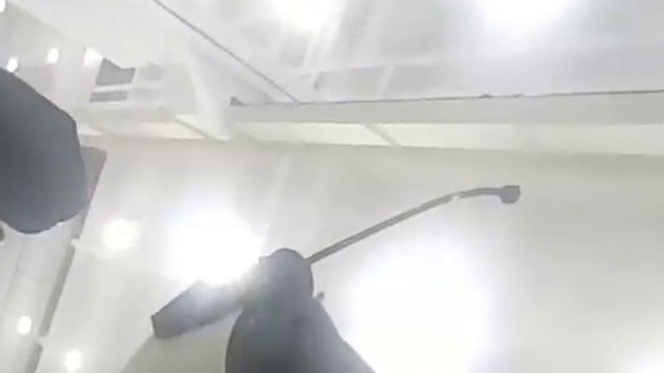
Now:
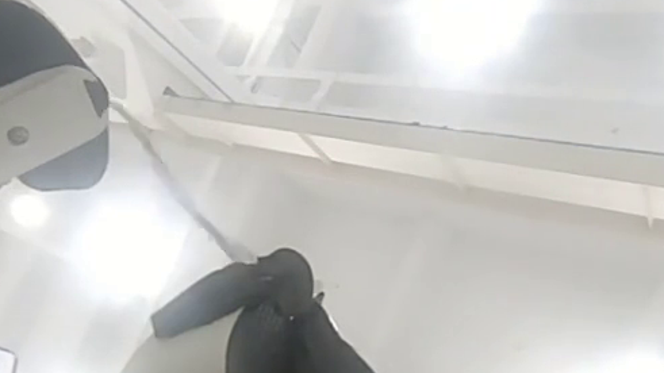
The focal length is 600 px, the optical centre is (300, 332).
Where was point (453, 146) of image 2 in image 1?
[527, 114]
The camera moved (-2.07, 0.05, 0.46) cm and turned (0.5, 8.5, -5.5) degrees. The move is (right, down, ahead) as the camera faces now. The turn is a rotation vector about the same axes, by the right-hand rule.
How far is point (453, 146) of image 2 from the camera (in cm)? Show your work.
In image 1: (527, 114)
Lens distortion: small
With the camera's turn undone = (527, 114) rotated by (-0.5, -8.5, 5.5) degrees = (448, 147)
Disparity in x = 448 - 453 = -5 px, too small to triangulate
Estimated depth: about 244.2 cm
